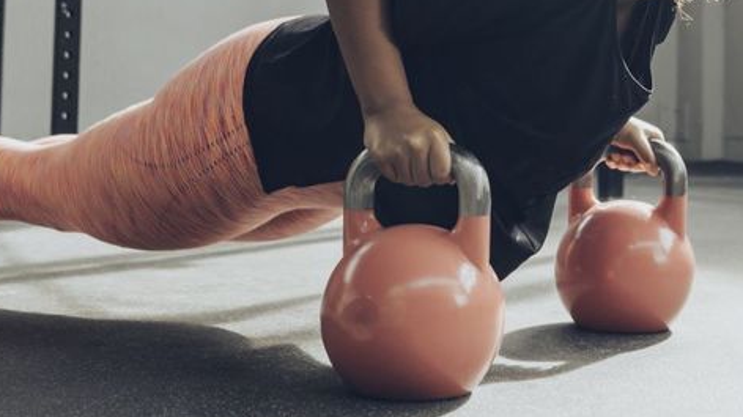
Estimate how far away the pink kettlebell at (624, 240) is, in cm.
168.3
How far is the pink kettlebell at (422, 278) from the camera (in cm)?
123.8
